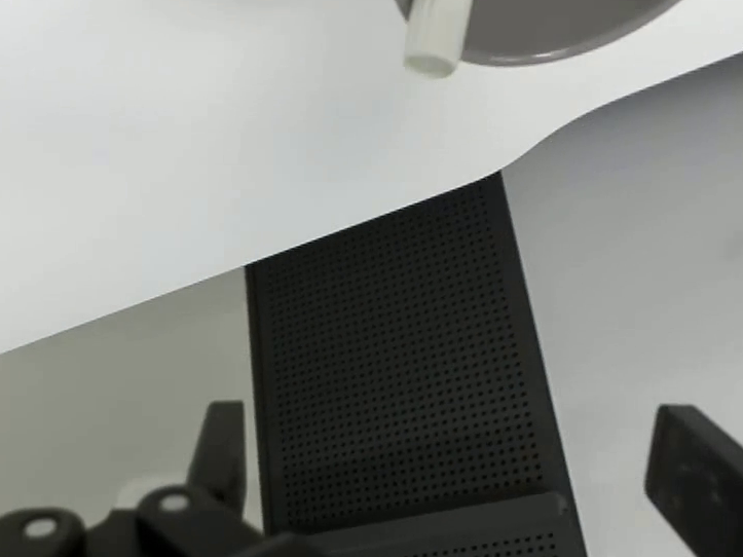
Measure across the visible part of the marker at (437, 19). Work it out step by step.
True size ≈ 1.4 cm
Opposite edges: (408, 13), (467, 25)
Size in pixels = √((467 - 408)² + (25 - 13)²) = 60 px
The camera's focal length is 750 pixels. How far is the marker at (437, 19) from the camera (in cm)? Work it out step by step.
Depth = focal length × true size / size in pixels = 750 × 1.4 / 60 = 17.5 cm
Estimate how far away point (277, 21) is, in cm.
35.8
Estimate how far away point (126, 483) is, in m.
0.945
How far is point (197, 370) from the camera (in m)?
0.945
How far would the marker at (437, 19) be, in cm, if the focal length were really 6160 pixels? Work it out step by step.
Depth = focal length × true size / size in pixels = 6160 × 1.4 / 60 = 143.7 cm
